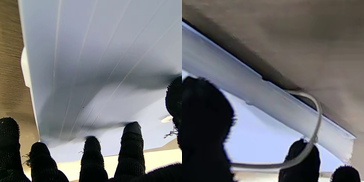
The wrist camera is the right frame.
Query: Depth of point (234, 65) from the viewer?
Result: Approximately 0.150 m.
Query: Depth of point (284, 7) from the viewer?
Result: Approximately 0.117 m.
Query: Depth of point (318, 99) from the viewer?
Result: Approximately 0.194 m.
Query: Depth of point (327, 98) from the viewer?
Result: Approximately 0.190 m.
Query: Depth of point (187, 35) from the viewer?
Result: Approximately 0.140 m.
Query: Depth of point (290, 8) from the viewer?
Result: Approximately 0.116 m.
